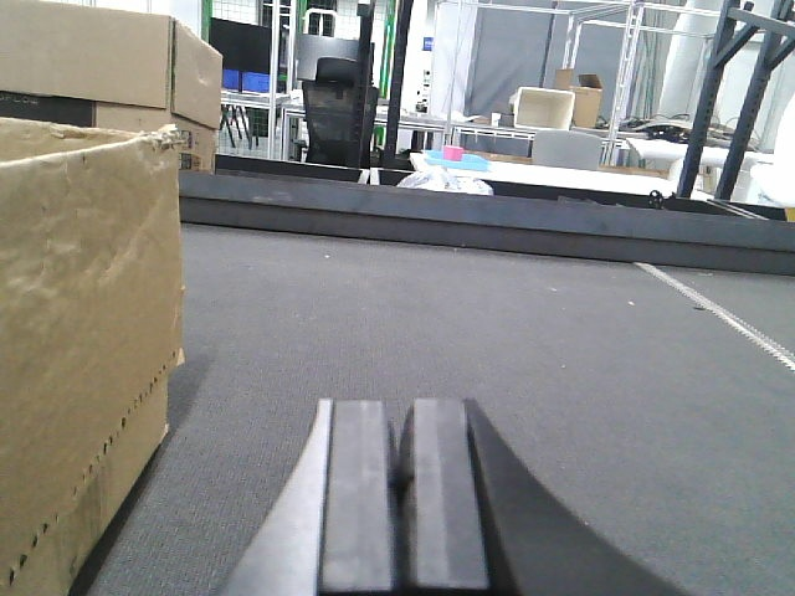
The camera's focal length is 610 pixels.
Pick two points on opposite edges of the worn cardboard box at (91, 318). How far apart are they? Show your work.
Actual span ≈ 22.6 cm
Edge pixels: (91, 129), (91, 548)
Apparent span = 548 - 129 = 419 px
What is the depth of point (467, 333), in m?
0.638
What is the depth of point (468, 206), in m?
0.977
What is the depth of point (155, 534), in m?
0.328
